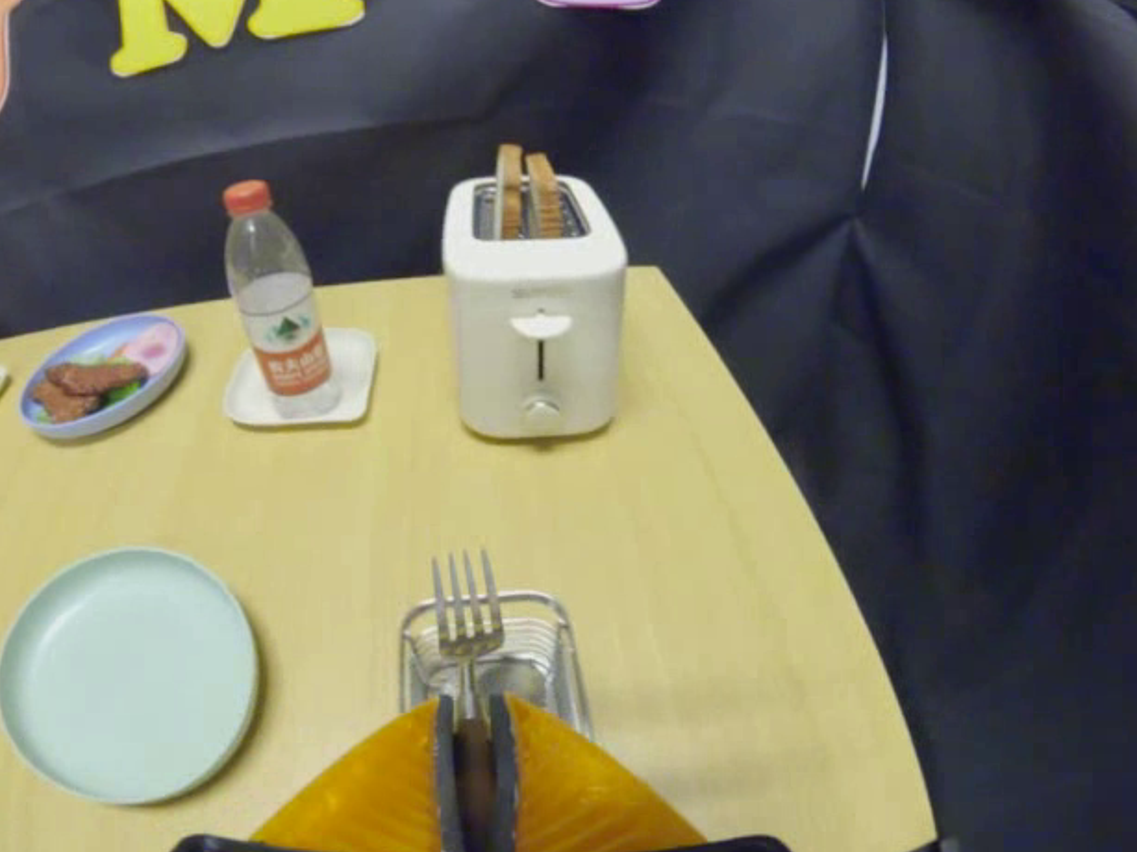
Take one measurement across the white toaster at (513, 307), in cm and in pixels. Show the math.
Real size ≈ 10.9 cm
Opposite edges: (453, 309), (623, 305)
Size in pixels = sqrt((623 - 453)^2 + (309 - 305)^2) = 170 px
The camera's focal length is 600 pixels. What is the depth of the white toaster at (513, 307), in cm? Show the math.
Depth = focal length * real size / size in pixels = 600 * 10.9 / 170 = 38.5 cm
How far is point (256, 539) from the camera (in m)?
0.41
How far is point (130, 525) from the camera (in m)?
0.42
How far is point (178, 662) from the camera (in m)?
0.32
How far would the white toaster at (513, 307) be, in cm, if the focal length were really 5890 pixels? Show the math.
Depth = focal length * real size / size in pixels = 5890 * 10.9 / 170 = 377.7 cm
